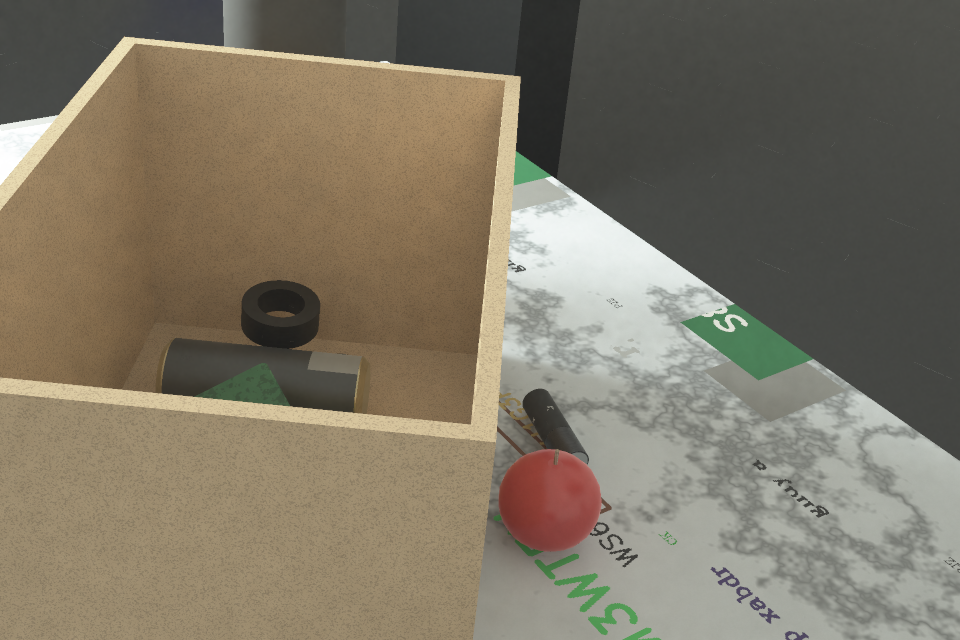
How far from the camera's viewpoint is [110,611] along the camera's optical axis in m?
0.550

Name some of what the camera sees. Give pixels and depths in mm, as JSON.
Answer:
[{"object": "battery", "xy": [552, 424], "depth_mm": 825}]

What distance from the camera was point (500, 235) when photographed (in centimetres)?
62.4

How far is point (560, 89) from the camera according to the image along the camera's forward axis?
93.34 inches

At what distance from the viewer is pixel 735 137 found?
291.1cm

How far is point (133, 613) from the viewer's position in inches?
21.64

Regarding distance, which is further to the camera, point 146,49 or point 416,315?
point 416,315

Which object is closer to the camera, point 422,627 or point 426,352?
point 422,627

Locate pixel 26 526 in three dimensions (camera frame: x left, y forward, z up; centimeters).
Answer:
(19.3, 52.4, -8.8)

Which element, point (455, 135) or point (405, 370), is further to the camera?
point (405, 370)

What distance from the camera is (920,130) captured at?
3.041 metres

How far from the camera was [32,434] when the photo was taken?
1.627ft

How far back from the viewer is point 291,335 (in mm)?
820

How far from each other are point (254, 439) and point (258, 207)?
1.283 feet

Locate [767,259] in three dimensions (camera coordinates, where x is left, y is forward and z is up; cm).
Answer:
(-56.8, 243.1, 12.0)

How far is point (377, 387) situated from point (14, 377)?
0.284 m

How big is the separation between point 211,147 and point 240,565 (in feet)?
1.259

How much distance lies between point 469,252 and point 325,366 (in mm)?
139
